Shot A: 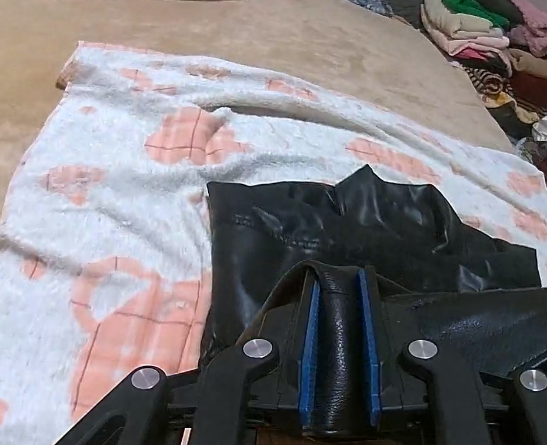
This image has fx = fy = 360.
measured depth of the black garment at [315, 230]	342 mm
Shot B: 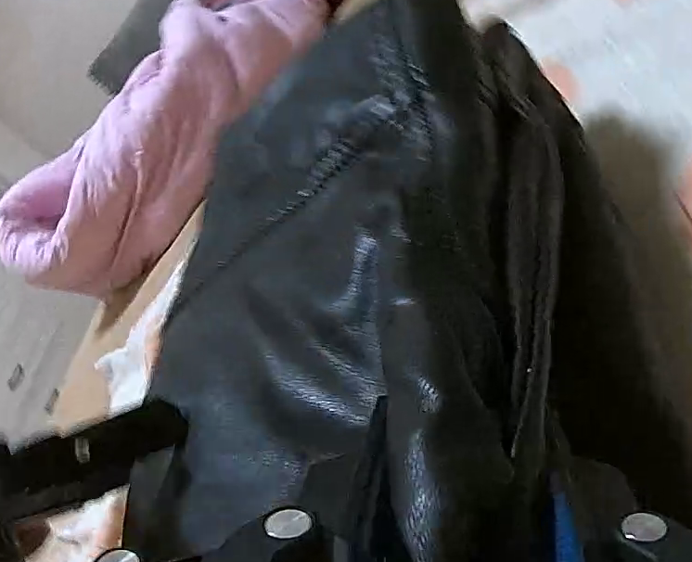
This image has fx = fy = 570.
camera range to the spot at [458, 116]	164 mm
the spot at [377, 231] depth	159 mm
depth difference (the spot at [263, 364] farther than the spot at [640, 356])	43 mm
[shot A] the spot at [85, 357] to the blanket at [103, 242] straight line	106 mm
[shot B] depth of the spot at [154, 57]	1322 mm
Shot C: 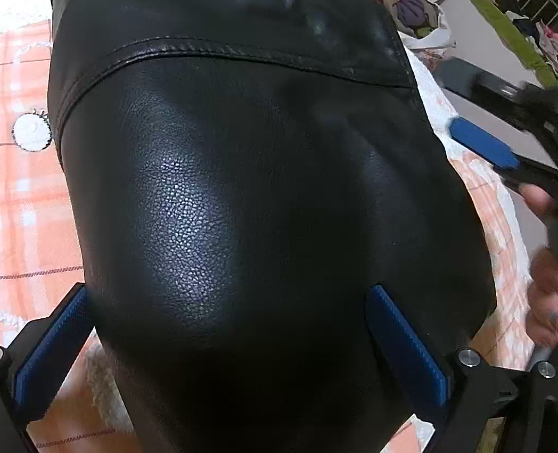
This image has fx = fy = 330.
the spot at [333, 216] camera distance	109 mm
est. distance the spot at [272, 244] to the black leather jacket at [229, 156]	28 mm
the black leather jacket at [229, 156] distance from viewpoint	91 mm
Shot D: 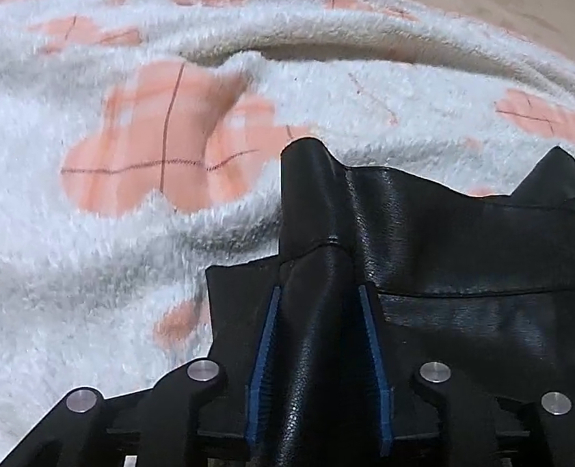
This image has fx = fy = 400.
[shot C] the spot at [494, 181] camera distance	397 mm
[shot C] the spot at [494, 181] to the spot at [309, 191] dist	426 mm
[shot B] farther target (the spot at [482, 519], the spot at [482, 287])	The spot at [482, 287]
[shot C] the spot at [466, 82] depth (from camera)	134 mm
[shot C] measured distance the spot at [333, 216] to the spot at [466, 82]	106 mm
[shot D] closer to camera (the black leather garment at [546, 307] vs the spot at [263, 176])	The black leather garment at [546, 307]
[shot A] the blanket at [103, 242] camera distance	301 mm
